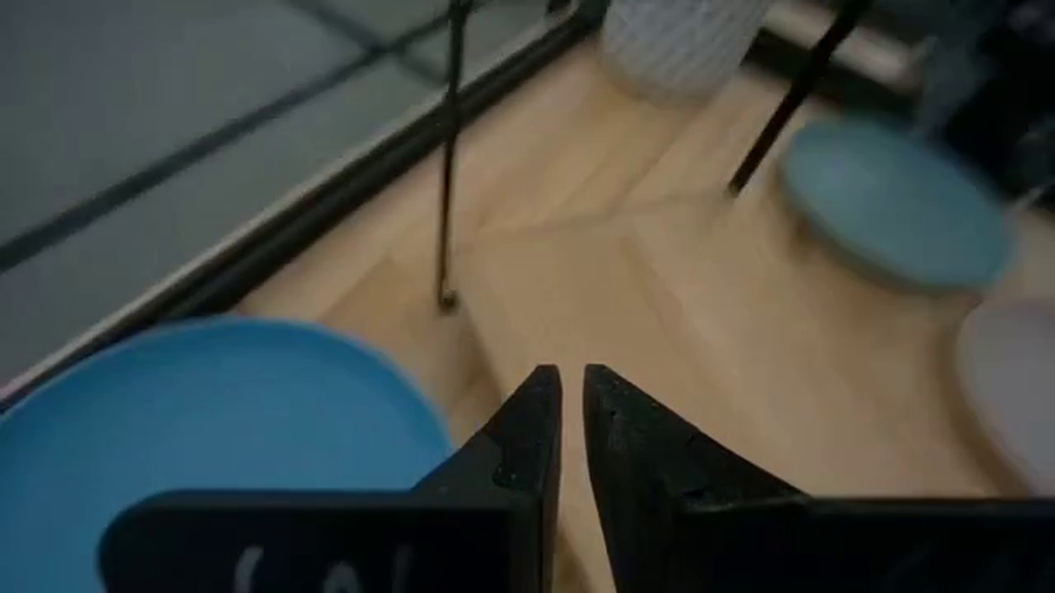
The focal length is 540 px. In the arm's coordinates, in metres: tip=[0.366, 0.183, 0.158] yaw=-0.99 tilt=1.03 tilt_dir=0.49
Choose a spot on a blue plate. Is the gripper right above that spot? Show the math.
Blue plate: pixel (216, 410)
Going straight down, the gripper lands at: (500, 570)
Offset right in the image ~ -0.136 m
Offset up in the image ~ 0.061 m
Image right, in the arm's axes = (cos(yaw), sin(yaw)) = (cos(-0.99), sin(-0.99)) = (0.549, -0.836)
Image up, in the arm's axes = (-sin(yaw), cos(yaw)) = (0.836, 0.549)
Move = offset right * image right + offset up * image up = -0.136 * (0.549, -0.836) + 0.061 * (0.836, 0.549) = (-0.024, 0.147) m
Target = tip + move = (0.366, 0.183) + (-0.024, 0.147) = (0.342, 0.330) m
Length of the move = sqrt((-0.024)**2 + 0.147**2) = 0.149 m
Lined up (within 0.02 m)? 0.149 >= 0.02, so no
